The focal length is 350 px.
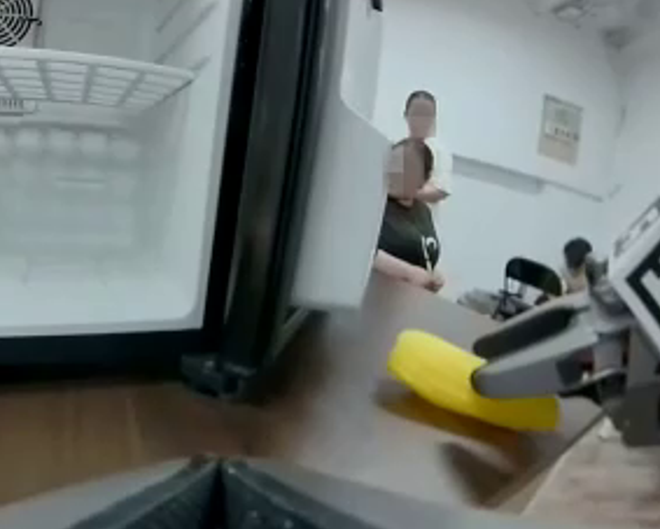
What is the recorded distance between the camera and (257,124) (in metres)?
0.197

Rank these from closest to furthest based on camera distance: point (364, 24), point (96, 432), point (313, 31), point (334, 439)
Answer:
1. point (96, 432)
2. point (313, 31)
3. point (334, 439)
4. point (364, 24)

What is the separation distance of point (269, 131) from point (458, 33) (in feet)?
12.244

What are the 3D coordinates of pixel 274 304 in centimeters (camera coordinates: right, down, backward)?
(-3.5, 2.5, -22.3)

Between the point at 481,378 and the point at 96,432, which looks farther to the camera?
the point at 481,378

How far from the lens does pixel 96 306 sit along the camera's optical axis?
0.203 m

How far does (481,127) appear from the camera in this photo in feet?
10.671

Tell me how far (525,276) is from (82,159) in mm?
3016

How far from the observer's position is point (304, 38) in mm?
186

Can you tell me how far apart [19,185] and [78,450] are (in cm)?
30.6

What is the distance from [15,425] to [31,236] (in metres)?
0.252

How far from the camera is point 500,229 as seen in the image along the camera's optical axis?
11.341ft

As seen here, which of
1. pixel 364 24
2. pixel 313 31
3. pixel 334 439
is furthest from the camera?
pixel 364 24

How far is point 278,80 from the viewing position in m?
0.190

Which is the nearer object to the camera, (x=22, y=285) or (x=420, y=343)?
(x=22, y=285)

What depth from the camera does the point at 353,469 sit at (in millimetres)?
205

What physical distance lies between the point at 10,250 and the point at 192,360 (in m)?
0.243

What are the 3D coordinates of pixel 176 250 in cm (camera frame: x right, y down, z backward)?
(-11.6, -1.2, -25.0)

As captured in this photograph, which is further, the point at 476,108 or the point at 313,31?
the point at 476,108

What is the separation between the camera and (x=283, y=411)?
24.3 centimetres

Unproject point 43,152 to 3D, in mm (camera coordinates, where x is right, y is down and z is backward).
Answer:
(-297, -130, -285)

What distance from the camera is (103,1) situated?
11.10 inches

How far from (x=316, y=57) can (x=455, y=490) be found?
0.276 m
